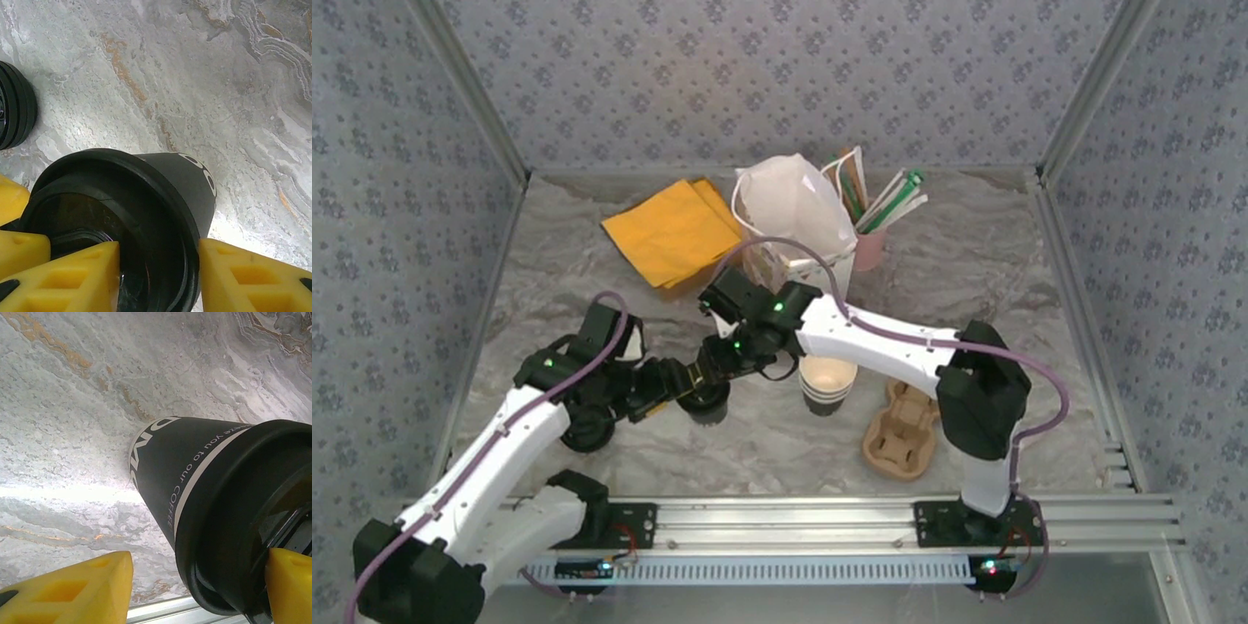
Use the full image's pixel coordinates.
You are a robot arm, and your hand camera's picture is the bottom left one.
**Question:** Looking through the gripper camera, what's the vertical distance between the gripper's aim line and the takeout coffee at (196, 481)? [cm] Round it. Say it as you would aloud.
**Answer:** up by three centimetres

**Question:** Estimate how much forward motion is left before the fingertips draw level with the takeout coffee at (196, 481). [cm] Round it. Say it as you would aloud.
**Answer:** one centimetre

